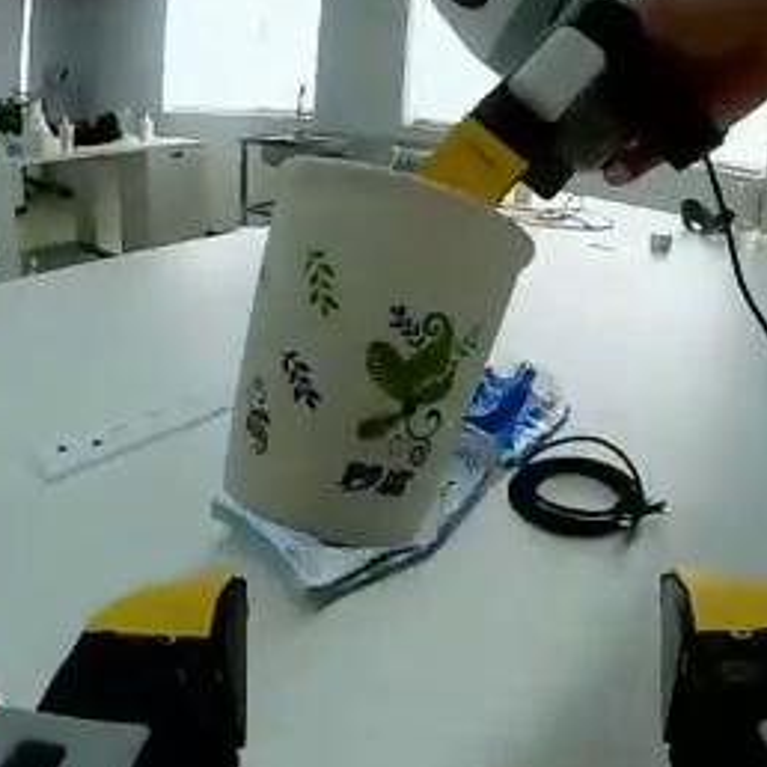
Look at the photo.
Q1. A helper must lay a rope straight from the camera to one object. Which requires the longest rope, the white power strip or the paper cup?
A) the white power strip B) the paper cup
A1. A)

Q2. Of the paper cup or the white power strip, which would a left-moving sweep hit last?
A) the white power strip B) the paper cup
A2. A)

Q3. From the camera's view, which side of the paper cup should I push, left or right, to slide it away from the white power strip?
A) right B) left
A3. B)

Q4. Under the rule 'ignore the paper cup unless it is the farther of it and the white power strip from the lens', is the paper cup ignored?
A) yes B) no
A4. A)

